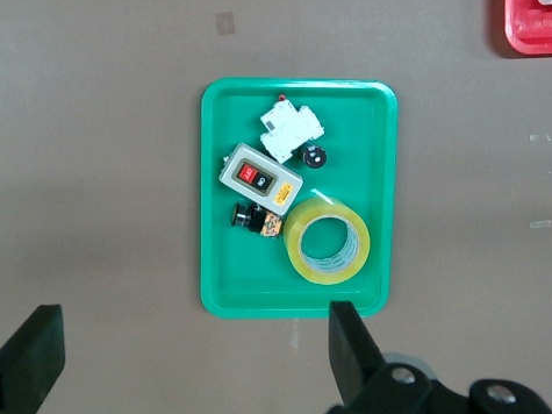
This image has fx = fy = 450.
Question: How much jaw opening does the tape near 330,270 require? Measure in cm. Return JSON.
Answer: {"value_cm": 12.0}

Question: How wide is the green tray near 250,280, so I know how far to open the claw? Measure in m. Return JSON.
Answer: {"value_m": 0.263}

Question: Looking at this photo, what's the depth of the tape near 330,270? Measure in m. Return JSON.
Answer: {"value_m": 0.613}

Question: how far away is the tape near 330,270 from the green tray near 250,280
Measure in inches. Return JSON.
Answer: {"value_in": 4.6}

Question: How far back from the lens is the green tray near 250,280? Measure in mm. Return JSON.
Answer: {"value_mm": 649}

